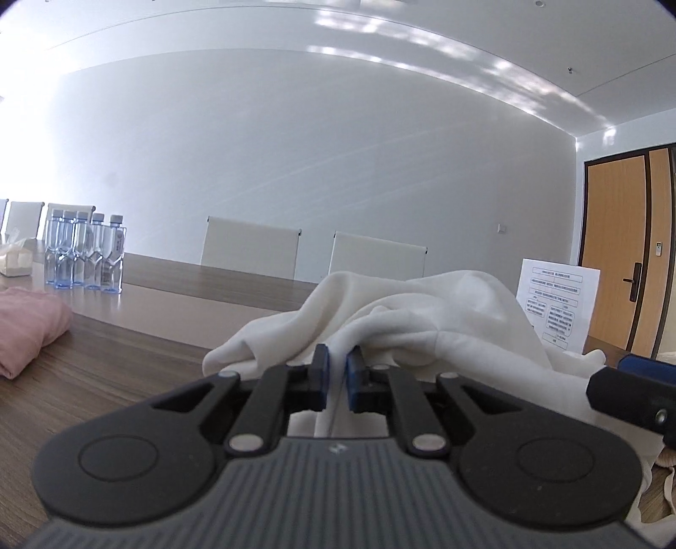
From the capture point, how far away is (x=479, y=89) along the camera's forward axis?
2451mm

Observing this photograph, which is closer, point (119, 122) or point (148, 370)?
point (148, 370)

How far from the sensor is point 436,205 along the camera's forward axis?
2540mm

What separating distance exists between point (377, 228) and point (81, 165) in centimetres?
294.6

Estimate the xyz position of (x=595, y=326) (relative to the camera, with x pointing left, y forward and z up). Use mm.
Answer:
(-2459, 2235, -472)

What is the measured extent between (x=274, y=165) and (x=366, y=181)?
29.58 inches

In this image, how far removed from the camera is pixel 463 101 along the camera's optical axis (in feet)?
8.060

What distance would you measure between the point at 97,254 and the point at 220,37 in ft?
9.126

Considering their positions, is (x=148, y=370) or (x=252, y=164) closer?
(x=148, y=370)

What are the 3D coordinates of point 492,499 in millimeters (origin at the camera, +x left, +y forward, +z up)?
(-27, 40, -39)

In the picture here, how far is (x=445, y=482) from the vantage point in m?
0.047

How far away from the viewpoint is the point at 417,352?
0.137 metres

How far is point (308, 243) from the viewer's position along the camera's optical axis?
8.187 ft

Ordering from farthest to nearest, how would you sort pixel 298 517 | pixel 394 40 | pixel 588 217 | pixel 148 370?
pixel 588 217, pixel 394 40, pixel 148 370, pixel 298 517

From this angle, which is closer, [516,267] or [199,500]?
[199,500]

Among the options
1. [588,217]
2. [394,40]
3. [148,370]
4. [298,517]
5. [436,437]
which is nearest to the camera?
[298,517]

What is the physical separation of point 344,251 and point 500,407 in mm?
1249

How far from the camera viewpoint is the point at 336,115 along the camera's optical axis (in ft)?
7.881

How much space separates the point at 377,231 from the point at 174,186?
5.753ft

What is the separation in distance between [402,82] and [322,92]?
728 mm

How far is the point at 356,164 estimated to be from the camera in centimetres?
245.9

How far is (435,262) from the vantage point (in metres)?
2.587

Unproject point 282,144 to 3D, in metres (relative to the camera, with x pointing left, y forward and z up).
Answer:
(0.438, 2.399, 1.074)
